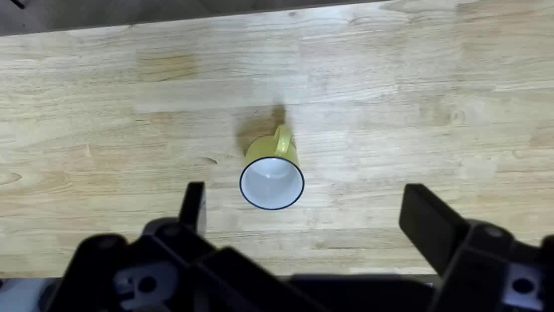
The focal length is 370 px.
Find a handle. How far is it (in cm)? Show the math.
Location: (282, 133)
Edge pixels: (282, 124), (282, 155)
Size in pixels = 155 − 124 = 31 px
Actual size ≈ 4.7 cm
Depth = focal length × actual size ÷ size in pixels = 370 × 4.7 ÷ 31 = 56.1 cm
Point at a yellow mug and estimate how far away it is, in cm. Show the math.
Location: (271, 178)
Edge pixels: (259, 138), (279, 208)
Size in pixels = √((279 − 259)² + (208 − 138)²) = 73 px
Actual size ≈ 11.5 cm
Depth = focal length × actual size ÷ size in pixels = 370 × 11.5 ÷ 73 = 58.3 cm
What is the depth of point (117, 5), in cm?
126.3
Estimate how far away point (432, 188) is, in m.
0.63
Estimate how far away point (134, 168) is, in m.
0.65
